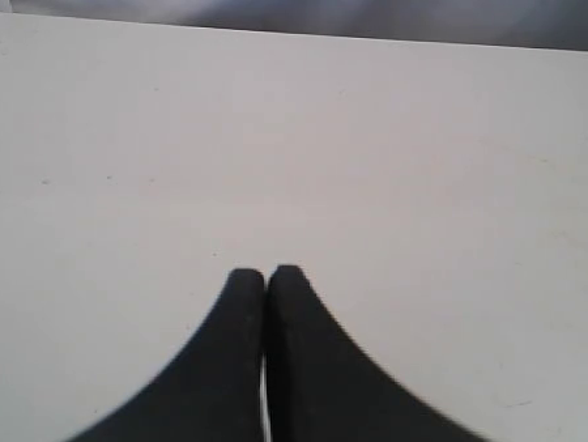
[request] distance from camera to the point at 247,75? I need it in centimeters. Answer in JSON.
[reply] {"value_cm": 58.6}
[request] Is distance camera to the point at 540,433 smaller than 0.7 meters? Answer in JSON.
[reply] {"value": true}
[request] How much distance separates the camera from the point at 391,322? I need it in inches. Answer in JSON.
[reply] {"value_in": 14.2}
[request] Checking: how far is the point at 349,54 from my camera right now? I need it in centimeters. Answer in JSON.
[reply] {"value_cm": 63.9}
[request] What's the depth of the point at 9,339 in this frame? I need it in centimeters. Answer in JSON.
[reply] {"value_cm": 33.0}
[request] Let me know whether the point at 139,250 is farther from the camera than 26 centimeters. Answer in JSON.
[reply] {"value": true}
